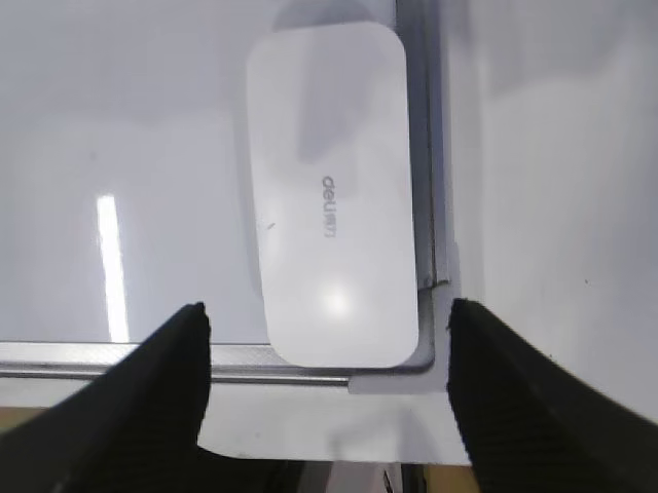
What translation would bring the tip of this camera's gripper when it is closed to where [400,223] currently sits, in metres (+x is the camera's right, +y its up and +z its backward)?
(0.027, 0.027, -0.070)

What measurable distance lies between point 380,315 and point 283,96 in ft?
0.307

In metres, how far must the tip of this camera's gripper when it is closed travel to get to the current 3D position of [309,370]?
0.120

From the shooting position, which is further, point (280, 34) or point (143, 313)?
point (143, 313)

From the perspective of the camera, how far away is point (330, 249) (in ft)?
0.641

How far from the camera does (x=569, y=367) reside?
0.739 feet

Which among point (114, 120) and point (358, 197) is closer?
point (358, 197)

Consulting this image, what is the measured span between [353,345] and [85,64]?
183 mm

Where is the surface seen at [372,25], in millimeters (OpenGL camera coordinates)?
(15, 76, -189)

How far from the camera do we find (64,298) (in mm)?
258

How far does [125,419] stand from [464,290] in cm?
17.9

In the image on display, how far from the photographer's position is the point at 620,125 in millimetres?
210

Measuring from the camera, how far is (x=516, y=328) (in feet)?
0.746

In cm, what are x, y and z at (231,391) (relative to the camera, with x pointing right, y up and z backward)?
(-5.0, -8.2, -25.4)

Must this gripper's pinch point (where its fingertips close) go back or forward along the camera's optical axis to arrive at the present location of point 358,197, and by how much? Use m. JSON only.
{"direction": "forward", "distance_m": 0.071}

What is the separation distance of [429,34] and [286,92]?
0.069 meters

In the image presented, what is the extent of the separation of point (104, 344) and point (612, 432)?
240 mm

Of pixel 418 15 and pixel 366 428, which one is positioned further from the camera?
pixel 366 428

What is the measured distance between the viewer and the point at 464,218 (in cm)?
22.5

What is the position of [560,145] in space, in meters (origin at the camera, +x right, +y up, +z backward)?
(0.097, 0.035, -0.215)

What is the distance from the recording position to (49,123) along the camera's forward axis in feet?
0.819

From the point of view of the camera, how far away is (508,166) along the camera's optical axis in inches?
8.65

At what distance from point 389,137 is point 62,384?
208 millimetres

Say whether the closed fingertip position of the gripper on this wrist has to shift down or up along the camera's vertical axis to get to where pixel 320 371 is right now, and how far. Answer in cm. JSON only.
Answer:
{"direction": "down", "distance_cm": 4.1}

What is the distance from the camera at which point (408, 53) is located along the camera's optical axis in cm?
21.4
